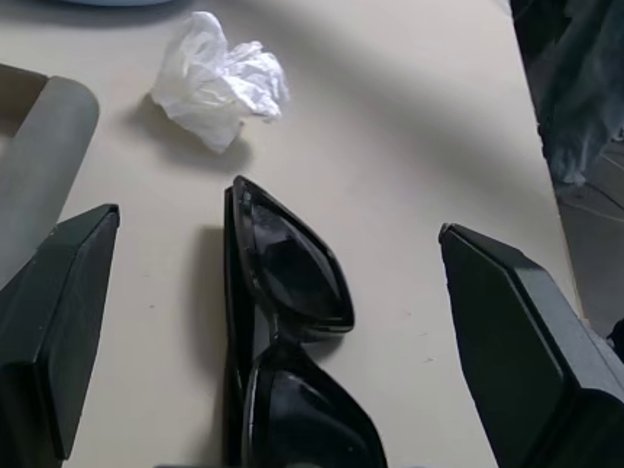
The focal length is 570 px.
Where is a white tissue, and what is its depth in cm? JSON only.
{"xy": [209, 87], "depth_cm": 26.2}
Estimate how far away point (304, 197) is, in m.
0.267
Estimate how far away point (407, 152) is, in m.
0.322
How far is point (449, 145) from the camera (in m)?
0.342
